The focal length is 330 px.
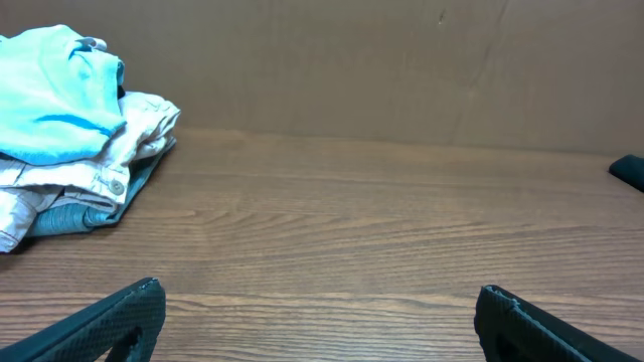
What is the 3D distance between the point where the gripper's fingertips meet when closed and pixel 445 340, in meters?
0.233

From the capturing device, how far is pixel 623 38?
568 mm

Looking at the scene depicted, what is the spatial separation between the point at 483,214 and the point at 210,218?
361 millimetres

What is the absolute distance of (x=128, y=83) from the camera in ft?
1.775

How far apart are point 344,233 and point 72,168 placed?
28.1 cm

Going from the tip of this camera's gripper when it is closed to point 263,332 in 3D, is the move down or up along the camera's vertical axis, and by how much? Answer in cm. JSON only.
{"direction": "down", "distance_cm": 8.9}

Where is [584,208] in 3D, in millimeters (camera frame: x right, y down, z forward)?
(400, 42, 496)

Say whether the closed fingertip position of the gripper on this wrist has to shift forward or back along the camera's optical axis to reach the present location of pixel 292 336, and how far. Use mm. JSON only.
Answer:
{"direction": "forward", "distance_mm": 170}

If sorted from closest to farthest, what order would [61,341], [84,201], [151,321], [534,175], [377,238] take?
[61,341], [151,321], [84,201], [377,238], [534,175]

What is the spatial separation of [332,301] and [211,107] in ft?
1.380

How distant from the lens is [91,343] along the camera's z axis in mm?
67

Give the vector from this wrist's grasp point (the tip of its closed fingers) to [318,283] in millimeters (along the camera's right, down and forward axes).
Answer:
(-4, 64, 220)

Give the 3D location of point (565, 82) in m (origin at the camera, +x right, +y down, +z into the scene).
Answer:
(0.453, -0.185, 0.605)

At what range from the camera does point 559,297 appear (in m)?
0.333

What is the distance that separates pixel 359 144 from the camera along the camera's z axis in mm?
610

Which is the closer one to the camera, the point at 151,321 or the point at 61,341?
the point at 61,341

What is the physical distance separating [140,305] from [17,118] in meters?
0.314

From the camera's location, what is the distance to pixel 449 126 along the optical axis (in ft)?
2.092

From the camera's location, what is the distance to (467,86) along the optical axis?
0.593m

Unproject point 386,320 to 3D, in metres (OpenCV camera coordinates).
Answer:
(0.056, 0.123, 0.288)

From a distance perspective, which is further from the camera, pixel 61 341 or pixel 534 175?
pixel 534 175

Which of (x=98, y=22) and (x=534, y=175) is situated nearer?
(x=98, y=22)

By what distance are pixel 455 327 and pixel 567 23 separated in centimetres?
55.4

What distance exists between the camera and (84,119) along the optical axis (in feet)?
1.022

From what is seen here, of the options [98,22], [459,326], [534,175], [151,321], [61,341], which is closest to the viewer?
[61,341]

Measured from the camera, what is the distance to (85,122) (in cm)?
31.3

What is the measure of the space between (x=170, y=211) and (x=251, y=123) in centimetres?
26.2
